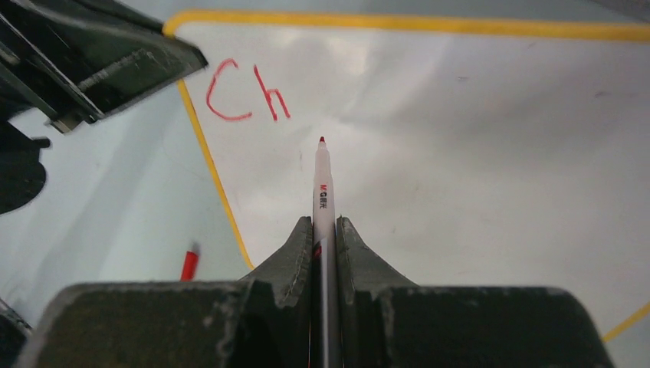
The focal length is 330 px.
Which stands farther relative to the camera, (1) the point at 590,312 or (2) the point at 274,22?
(1) the point at 590,312

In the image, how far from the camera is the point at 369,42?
0.175 m

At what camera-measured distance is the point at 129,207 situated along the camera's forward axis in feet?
1.440

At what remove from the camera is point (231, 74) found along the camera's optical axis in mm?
208

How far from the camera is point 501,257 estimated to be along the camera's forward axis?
10.12 inches

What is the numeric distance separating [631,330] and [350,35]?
385mm

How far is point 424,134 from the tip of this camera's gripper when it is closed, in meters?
0.095

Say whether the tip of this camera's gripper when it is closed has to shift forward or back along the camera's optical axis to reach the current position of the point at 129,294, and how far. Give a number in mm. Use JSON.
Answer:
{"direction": "back", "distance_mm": 116}

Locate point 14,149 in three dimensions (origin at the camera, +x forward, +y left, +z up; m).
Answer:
(0.259, 0.248, 0.029)

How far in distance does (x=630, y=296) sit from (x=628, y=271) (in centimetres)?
3.1

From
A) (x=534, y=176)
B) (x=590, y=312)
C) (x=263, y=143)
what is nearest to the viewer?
(x=534, y=176)

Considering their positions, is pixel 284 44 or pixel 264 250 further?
pixel 264 250

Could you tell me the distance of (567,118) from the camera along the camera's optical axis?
0.175m

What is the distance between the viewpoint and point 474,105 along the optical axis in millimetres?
184

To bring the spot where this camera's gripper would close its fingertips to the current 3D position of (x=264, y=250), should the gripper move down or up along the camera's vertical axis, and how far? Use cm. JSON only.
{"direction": "down", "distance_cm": 4.7}

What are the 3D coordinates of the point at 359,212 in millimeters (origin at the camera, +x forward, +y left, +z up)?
(263, -26, -22)

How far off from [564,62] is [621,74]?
0.026 meters

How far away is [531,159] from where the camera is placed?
0.646 ft

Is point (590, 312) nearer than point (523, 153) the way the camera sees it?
No

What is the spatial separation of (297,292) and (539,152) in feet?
0.608

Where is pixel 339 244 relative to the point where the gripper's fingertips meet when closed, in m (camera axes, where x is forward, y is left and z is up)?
(-0.040, -0.004, -0.002)

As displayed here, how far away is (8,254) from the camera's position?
1.545 ft

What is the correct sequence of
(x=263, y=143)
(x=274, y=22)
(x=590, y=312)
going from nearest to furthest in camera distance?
(x=274, y=22)
(x=263, y=143)
(x=590, y=312)

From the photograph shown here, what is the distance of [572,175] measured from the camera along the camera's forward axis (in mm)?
197

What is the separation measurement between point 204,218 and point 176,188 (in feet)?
0.188

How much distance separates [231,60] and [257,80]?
0.063 ft

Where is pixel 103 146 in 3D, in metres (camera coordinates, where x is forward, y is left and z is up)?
(0.456, 0.313, 0.055)
